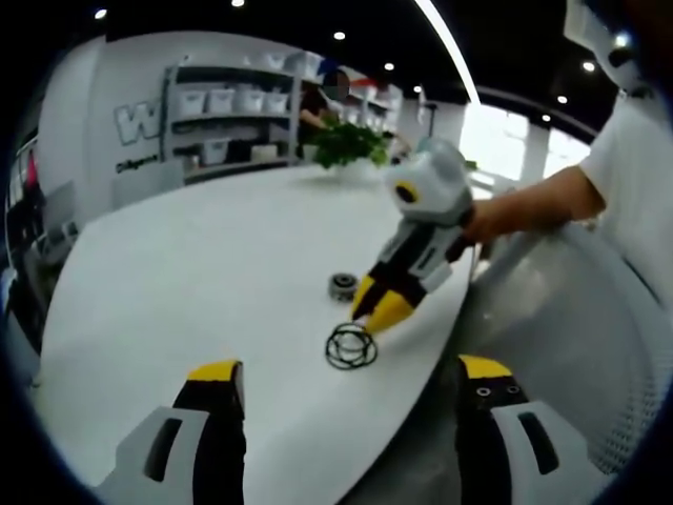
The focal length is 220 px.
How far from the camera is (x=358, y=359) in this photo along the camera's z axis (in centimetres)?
21.2

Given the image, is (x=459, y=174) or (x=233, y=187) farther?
(x=233, y=187)

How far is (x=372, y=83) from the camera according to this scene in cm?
302.0

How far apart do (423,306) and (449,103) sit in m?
5.569

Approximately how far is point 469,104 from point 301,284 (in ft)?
18.270

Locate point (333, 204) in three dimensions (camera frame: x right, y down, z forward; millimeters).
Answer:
(-31, -163, 666)

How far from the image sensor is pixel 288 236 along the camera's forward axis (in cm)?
45.0

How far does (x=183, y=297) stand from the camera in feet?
0.848

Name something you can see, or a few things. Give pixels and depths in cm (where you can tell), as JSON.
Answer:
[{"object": "rubber rings", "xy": [349, 345]}, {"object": "plant", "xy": [347, 145], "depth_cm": 81.8}]

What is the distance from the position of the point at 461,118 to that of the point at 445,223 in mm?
5424

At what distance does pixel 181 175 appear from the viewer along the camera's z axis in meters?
0.887

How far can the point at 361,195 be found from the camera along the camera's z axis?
0.802 metres

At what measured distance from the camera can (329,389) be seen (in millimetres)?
182

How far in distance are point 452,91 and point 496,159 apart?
1908mm

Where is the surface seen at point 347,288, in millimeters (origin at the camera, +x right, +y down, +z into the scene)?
(5, 40, 289)

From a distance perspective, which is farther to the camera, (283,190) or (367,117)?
(367,117)

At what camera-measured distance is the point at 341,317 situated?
0.880 feet

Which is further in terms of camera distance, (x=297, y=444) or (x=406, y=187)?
(x=406, y=187)
